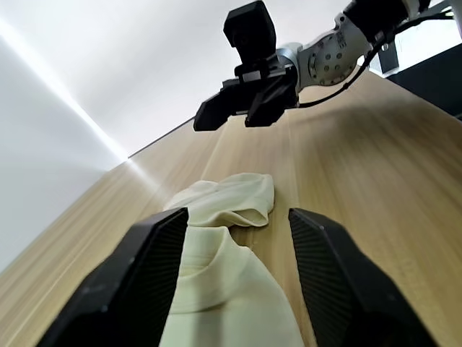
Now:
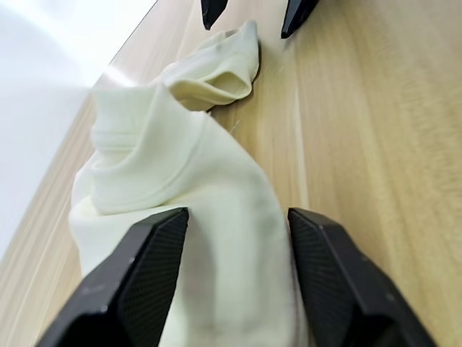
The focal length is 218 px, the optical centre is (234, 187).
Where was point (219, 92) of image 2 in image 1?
[241, 214]
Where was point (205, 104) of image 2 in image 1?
[229, 220]
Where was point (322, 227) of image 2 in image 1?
on the gripper
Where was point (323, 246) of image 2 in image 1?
on the gripper
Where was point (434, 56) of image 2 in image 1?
[385, 223]
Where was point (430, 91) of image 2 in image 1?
[384, 246]
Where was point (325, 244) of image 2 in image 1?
on the gripper
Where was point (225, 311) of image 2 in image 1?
out of view
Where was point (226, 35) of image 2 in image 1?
[247, 172]
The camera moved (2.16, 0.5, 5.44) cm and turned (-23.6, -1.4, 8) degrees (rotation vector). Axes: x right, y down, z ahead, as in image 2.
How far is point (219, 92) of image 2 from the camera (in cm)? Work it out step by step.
Same point in image 1: (241, 214)
Lens distortion: small
Corrected for the turn = (241, 214) rotated by (23.6, 1.4, -8) degrees = (244, 121)
Shift in y = 121 - 92 = 29 px
Pixels from centre = 121 - 187 = -66 px
Depth = (focal length * move down - pixels from centre * move ahead) / shift = (218 * 0.5 - (-66) * 5.44) / 29 = (109 - (-359.04)) / 29 = 468.04 / 29 = 16.1 cm
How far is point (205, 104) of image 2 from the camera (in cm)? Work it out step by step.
Same point in image 1: (229, 220)
Lens distortion: small
Corrected for the turn = (229, 220) rotated by (23.6, 1.4, -8) degrees = (233, 129)
Shift in x = 233 - 205 = 28 px
Pixels from centre = 233 - 234 = -1 px
Depth = (focal length * move right - pixels from centre * move ahead) / shift = (218 * 2.16 - (-1) * 5.44) / 28 = (470.88 - (-5.44)) / 28 = 476.32 / 28 = 17.0 cm
